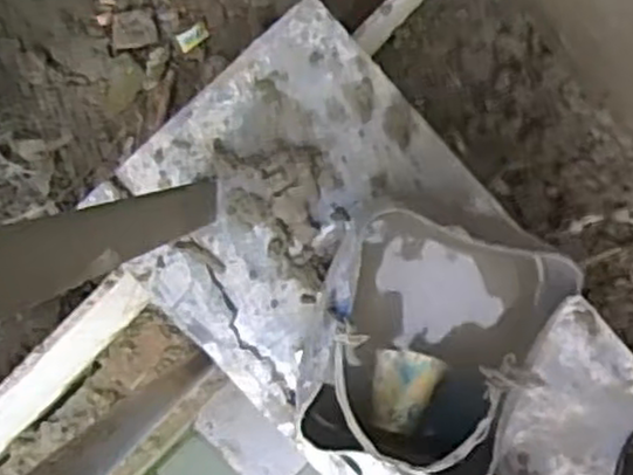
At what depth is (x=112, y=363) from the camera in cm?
142.0

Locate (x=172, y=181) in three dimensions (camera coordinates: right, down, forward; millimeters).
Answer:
(-182, -70, 1075)

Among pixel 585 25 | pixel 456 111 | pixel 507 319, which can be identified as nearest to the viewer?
pixel 507 319

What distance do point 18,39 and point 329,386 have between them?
85.2 cm

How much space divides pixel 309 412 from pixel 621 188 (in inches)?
26.83

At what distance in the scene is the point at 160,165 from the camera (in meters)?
1.079

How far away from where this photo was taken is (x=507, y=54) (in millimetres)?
1288

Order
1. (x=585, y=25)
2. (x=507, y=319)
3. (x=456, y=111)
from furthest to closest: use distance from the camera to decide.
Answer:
(x=456, y=111)
(x=585, y=25)
(x=507, y=319)

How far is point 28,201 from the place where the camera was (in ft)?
4.726

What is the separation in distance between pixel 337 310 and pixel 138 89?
2.042ft

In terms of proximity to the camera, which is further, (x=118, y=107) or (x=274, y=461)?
(x=274, y=461)

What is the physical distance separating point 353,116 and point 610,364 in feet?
1.509

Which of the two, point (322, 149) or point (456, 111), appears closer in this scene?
point (322, 149)

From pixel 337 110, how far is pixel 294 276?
0.217 m

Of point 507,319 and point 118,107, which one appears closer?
point 507,319

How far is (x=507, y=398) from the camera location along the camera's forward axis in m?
0.925

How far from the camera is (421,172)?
109.1 cm

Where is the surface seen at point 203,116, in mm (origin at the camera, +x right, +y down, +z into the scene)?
(-143, -152, 1075)

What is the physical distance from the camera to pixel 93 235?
2.172 feet

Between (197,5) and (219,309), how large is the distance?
516 millimetres

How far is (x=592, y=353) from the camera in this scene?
44.03 inches

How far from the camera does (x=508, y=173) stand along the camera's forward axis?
1.335 m

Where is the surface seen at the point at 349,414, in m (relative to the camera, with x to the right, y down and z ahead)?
(0.034, 0.185, 0.895)
